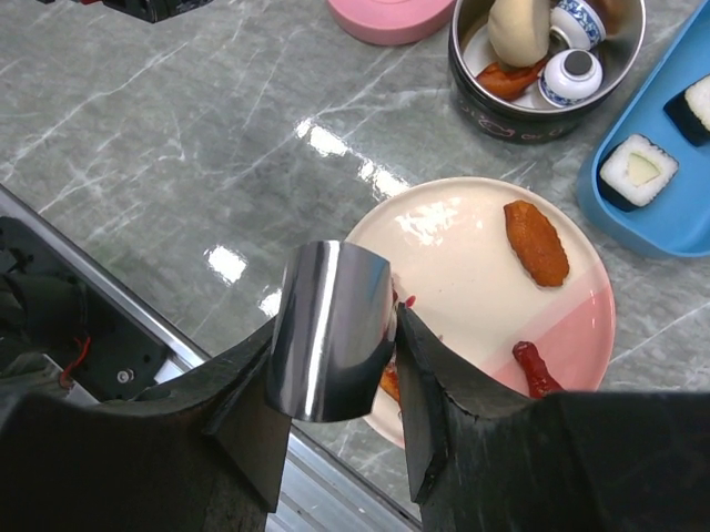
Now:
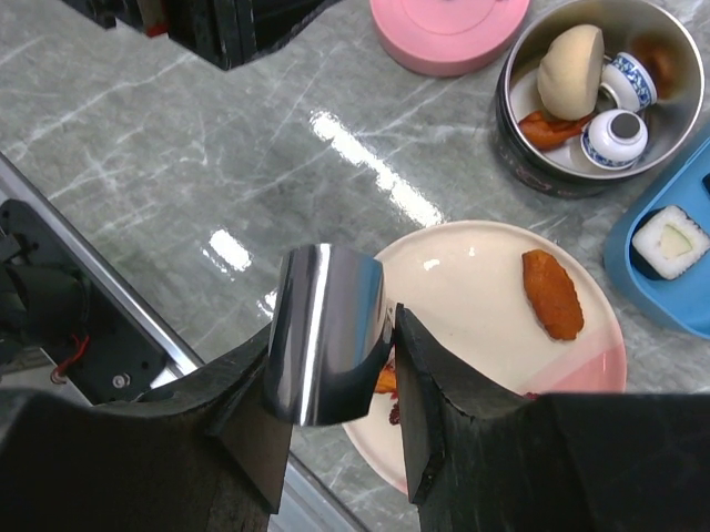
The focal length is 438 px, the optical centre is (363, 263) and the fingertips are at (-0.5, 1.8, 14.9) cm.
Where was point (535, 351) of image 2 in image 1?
[524, 300]
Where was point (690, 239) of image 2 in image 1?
[656, 165]
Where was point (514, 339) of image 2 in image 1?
[502, 290]
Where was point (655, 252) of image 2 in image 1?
[624, 181]
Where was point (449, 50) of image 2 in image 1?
[402, 17]
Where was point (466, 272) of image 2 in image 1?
[449, 229]
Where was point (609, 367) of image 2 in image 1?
[599, 310]
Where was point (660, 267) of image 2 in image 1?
[631, 195]
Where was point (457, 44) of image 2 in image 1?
[409, 11]
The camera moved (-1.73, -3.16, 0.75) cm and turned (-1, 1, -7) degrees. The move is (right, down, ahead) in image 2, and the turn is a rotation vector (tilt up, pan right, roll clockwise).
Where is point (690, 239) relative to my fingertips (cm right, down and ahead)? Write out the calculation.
Same point in image 1: (656, 165)
Lens distortion: small
With the camera's turn undone = (656, 165) rotated by (1, -1, 7) degrees = (656, 194)
Disparity in y = 194 - 239 = -45 px
Pixels from centre = 194 - 263 = -69 px
Depth = (focal length × move down - pixels from centre × move ahead) / disparity = (438 × (-3.16) - (-69) × 0.75) / (-45) = (-1384.08 - (-51.75)) / (-45) = -1332.33 / (-45) = 29.6 cm
Right of the camera ≈ 22.5 cm
Down from the camera ≈ -1.6 cm
Offset = (right, down, depth) - fingertips = (22.5, -1.6, 29.6) - (-0.5, 1.8, 14.9) = (23.0, -3.4, 14.7) cm
Is that point where the fingertips would close? no
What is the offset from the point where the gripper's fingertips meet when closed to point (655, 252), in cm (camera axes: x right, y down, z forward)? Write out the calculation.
Same point in image 1: (624, 181)
Lens distortion: small
With the camera's turn undone = (624, 181) rotated by (1, -1, 7) degrees = (623, 206)
Disparity in y = 206 - 252 = -46 px
Pixels from centre = 206 - 263 = -57 px
Depth = (focal length × move down - pixels from centre × move ahead) / disparity = (438 × (-3.16) - (-57) × 0.75) / (-46) = (-1384.08 - (-42.75)) / (-46) = -1341.33 / (-46) = 29.2 cm
Right of the camera ≈ 19.8 cm
Down from the camera ≈ -0.8 cm
Offset = (right, down, depth) - fingertips = (19.8, -0.8, 29.2) - (-0.5, 1.8, 14.9) = (20.3, -2.6, 14.3) cm
Is that point where the fingertips would close? no
